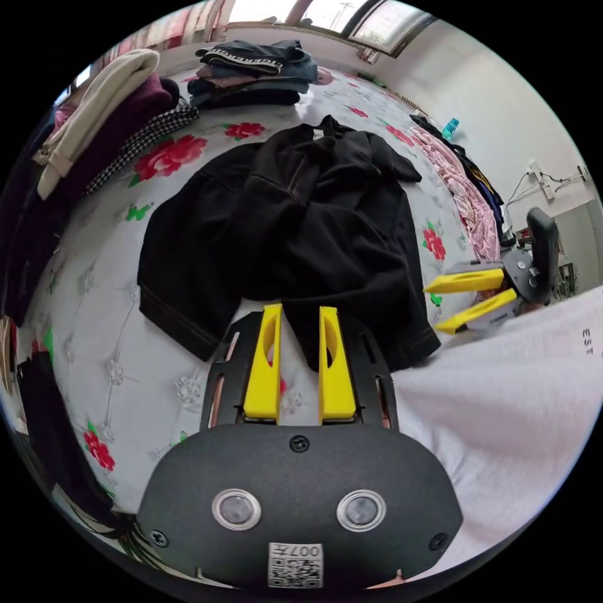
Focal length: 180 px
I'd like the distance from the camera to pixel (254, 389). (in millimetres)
68
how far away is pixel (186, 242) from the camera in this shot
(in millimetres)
163
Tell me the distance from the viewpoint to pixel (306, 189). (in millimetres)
198
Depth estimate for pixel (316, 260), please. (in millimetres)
178
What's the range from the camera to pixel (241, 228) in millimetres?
162
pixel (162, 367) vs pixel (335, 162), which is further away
pixel (335, 162)
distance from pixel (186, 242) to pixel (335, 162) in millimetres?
241
